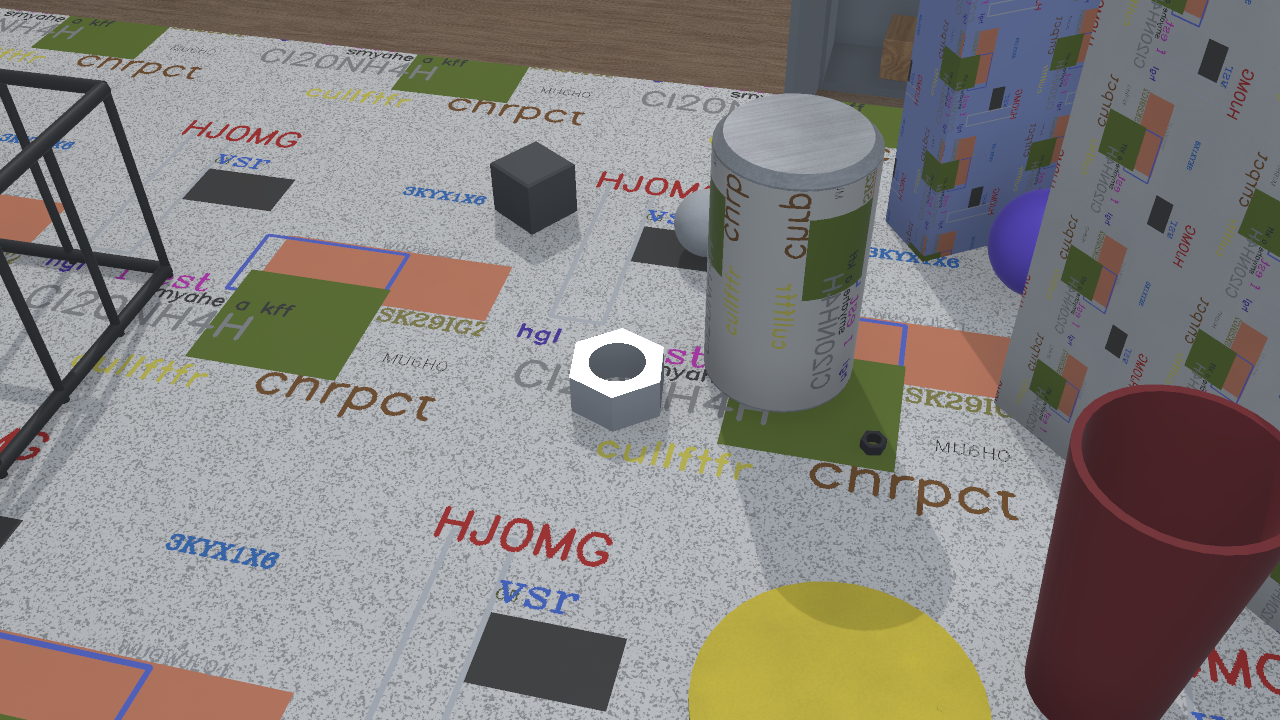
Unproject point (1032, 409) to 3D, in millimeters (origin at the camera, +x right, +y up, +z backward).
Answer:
(164, -21, -500)

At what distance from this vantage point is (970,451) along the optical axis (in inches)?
19.67

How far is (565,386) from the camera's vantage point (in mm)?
531

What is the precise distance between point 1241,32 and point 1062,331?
0.141 metres

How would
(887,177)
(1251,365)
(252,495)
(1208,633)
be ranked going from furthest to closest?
(887,177), (252,495), (1251,365), (1208,633)

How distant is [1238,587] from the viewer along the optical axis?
330 millimetres

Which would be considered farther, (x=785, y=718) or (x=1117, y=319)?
(x=1117, y=319)

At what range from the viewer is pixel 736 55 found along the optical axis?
7.767ft

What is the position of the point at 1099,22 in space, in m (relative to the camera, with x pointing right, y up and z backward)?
(0.153, 0.112, -0.399)

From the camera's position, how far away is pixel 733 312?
48.7 centimetres

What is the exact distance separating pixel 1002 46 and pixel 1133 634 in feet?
0.911

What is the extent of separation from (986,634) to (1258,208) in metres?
0.172

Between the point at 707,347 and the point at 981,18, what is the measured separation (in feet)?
0.597

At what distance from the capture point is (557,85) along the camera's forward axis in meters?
0.728

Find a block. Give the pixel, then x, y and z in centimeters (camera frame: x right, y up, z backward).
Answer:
[534,187], at (-5.3, 8.6, -59.7)

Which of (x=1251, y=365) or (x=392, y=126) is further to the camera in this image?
(x=392, y=126)

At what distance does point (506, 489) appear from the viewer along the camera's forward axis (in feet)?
1.595

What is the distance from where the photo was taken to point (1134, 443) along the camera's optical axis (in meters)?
0.375
